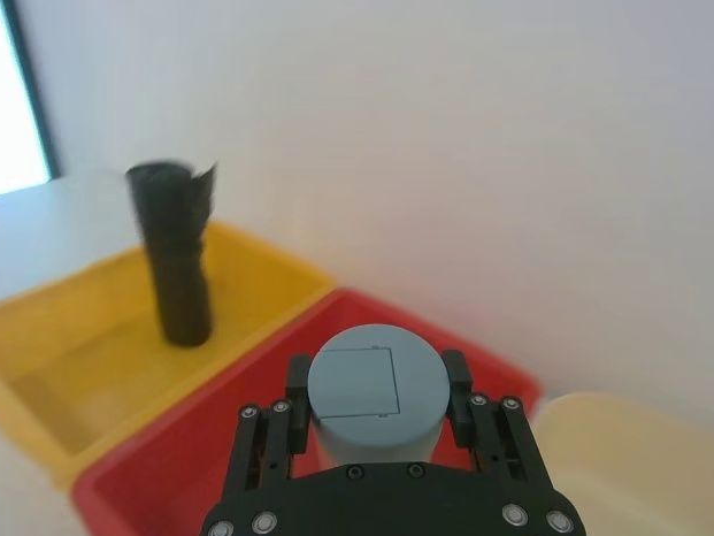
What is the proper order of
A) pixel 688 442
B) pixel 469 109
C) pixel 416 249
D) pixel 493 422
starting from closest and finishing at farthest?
pixel 493 422 < pixel 688 442 < pixel 469 109 < pixel 416 249

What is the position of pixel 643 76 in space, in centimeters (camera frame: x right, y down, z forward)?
(17.1, -11.5, 27.0)

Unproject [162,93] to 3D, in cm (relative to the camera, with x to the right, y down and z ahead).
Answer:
(-25.4, -22.8, 58.5)

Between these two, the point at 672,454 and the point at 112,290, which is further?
the point at 112,290

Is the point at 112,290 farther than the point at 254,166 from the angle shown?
No

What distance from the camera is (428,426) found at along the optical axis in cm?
14.3

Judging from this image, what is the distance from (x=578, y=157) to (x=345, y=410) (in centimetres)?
25.5

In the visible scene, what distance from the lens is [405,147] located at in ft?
1.26

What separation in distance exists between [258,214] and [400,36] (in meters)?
0.28

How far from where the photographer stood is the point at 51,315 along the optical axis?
0.39 meters

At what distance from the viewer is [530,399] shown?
317mm

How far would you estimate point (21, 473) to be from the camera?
30.7 cm

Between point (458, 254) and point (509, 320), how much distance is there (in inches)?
2.81

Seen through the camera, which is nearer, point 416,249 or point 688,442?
point 688,442

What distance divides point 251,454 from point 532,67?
0.972 feet

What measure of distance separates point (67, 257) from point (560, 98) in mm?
568

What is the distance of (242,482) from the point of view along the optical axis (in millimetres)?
121

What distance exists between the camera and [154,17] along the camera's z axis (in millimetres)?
529

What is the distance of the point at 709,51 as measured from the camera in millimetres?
249

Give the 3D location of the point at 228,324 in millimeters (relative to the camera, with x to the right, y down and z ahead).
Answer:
(-131, 58, 459)

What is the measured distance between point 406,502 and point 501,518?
22 mm

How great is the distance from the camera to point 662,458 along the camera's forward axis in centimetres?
29.1

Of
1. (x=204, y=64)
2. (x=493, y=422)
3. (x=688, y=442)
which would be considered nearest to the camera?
(x=493, y=422)
